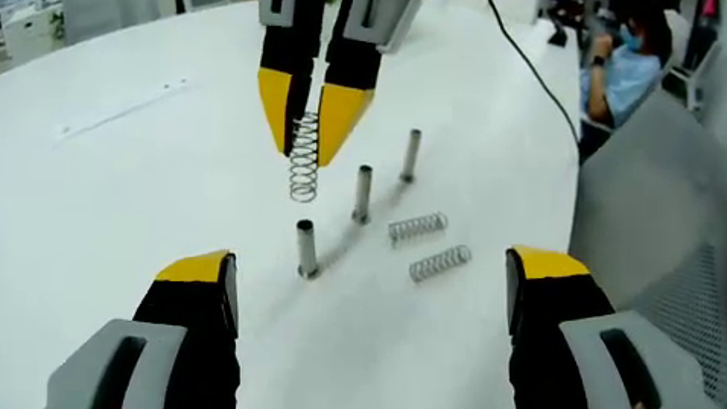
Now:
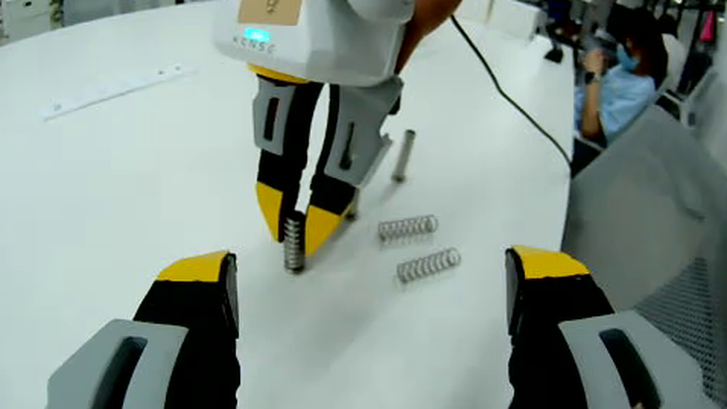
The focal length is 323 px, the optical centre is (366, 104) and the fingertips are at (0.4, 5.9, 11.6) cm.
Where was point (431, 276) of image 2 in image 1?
[443, 273]
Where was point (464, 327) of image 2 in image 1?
[474, 324]
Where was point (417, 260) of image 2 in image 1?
[428, 259]
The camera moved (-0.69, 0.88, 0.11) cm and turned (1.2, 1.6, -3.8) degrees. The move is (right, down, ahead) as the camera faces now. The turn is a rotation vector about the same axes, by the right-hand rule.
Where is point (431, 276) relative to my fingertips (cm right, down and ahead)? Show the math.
In image 1: (443, 273)
Lens distortion: too large to triangulate
Estimated depth ≈ 23.1 cm
Right of the camera ≈ 5.3 cm
Down from the camera ≈ 13.9 cm
Offset = (right, down, depth) - fingertips = (5.3, 13.9, 23.1) - (0.4, 5.9, 11.6) = (4.9, 8.0, 11.5) cm
Would the fingertips close on that exact spot? no
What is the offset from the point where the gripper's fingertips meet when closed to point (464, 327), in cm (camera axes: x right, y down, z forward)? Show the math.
In image 1: (474, 324)
Lens distortion: too large to triangulate
Estimated depth ≈ 18.7 cm
Right of the camera ≈ 7.2 cm
Down from the camera ≈ 16.4 cm
Offset = (right, down, depth) - fingertips = (7.2, 16.4, 18.7) - (0.4, 5.9, 11.6) = (6.8, 10.5, 7.1) cm
Would the fingertips close on that exact spot? no
